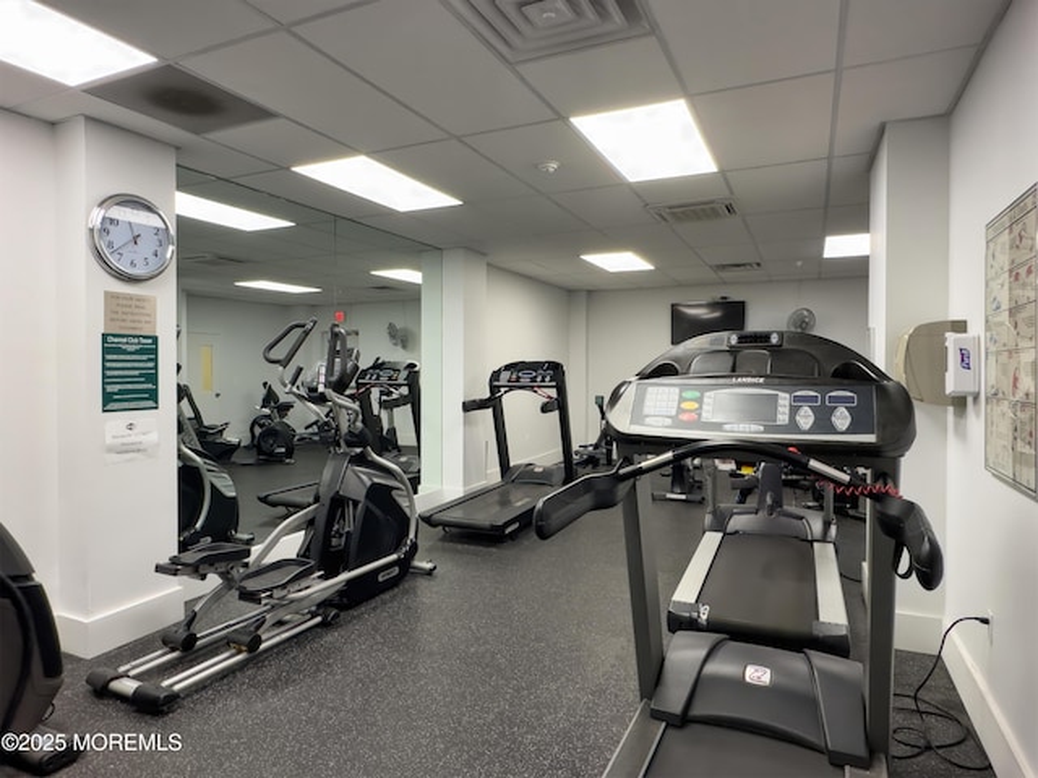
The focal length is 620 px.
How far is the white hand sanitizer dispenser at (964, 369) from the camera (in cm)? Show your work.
Opposite edges: (962, 332), (962, 397)
Actual size: about 24.6 cm
Apparent size = 397 - 332 = 65 px
Distance = focal length * actual size / apparent size = 620 * 24.6 / 65 = 234.6 cm
